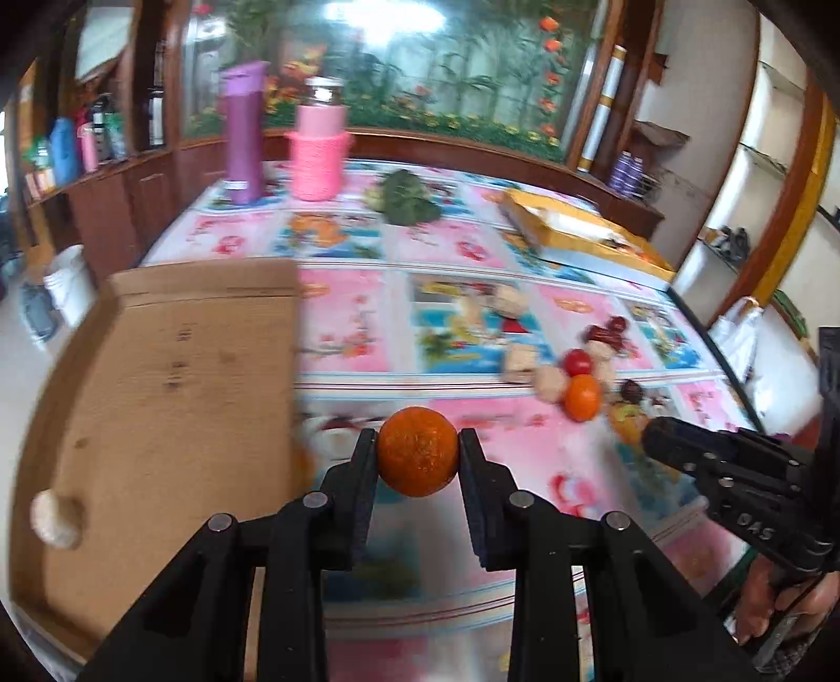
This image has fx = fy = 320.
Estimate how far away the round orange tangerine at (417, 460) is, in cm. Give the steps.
Physical size ≈ 3.2 cm
Edges: (417, 406), (417, 497)
Size in pixels = 497 - 406 = 91 px
Depth = focal length * physical size / size in pixels = 320 * 3.2 / 91 = 11.3 cm
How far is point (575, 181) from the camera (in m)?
1.239
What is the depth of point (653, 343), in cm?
32.3
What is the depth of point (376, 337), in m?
0.250
